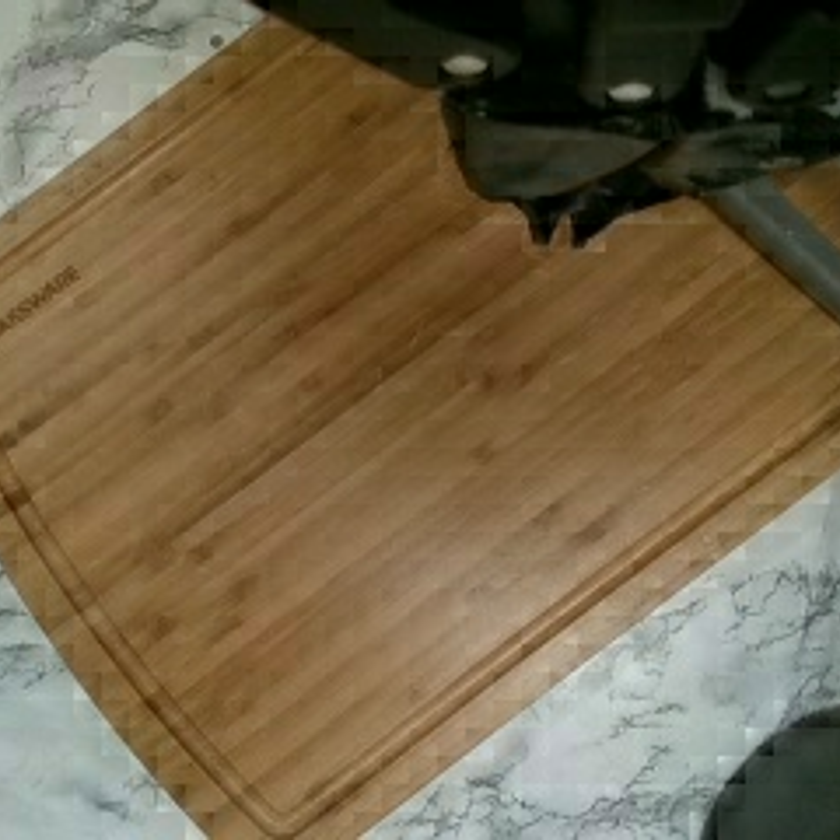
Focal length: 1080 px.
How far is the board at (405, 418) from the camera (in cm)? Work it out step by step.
True span ≈ 29.9 cm
Edge pixels: (161, 99), (588, 657)
Span in pixels = √((588 − 161)² + (657 − 99)²) = 703 px
Distance = focal length × true span ÷ span in pixels = 1080 × 29.9 ÷ 703 = 45.9 cm
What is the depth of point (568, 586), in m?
0.42
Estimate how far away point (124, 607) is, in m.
0.44
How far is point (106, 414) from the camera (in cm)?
45.1
